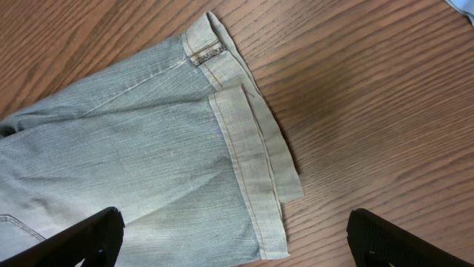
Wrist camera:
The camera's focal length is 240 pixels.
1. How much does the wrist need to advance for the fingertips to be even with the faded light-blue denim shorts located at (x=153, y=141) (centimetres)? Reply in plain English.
Counting only the direction the gripper points, the faded light-blue denim shorts located at (x=153, y=141) is ahead of the jaw tips by 16.9 cm.
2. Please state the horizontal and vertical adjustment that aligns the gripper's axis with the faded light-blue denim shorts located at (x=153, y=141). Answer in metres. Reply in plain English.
In the gripper frame, pointing the fingers straight at the faded light-blue denim shorts located at (x=153, y=141) calls for a shift of 0.092 m left and 0.050 m down.
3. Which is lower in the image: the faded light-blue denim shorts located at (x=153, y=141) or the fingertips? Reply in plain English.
In the image, the fingertips appear lower than the faded light-blue denim shorts located at (x=153, y=141).
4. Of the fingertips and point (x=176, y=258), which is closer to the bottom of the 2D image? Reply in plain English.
Point (x=176, y=258) is closer to the bottom edge than the fingertips.
